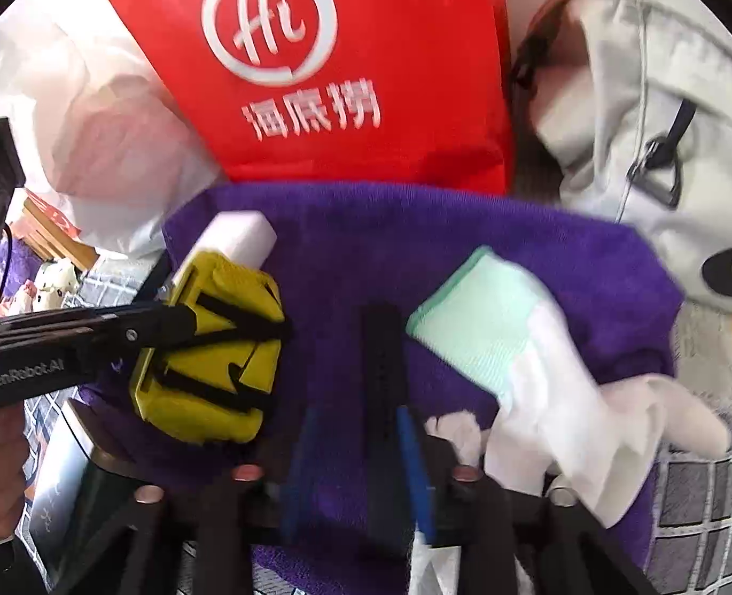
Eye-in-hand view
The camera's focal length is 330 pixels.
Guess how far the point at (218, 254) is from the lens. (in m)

0.182m

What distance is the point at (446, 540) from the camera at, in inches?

2.4in

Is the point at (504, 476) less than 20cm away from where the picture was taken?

yes

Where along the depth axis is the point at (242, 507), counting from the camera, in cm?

6.2cm

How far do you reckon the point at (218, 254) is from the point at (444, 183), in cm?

14.2cm

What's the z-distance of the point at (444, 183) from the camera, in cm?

19.0cm

